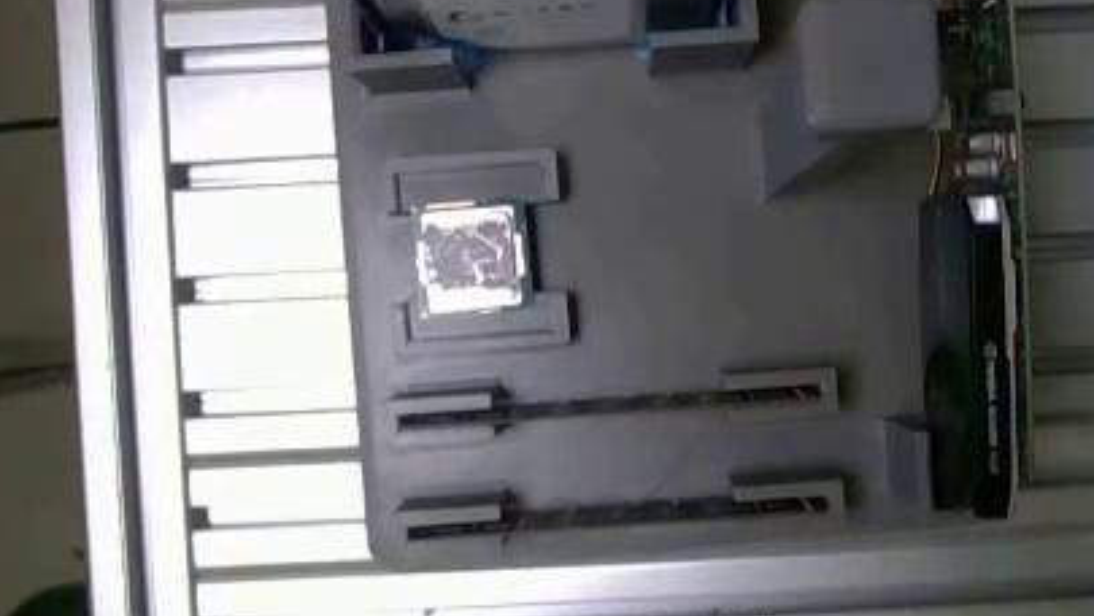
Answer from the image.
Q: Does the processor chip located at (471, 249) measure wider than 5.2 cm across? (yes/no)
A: No.
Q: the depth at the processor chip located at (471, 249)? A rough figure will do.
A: I'd estimate 14 in.
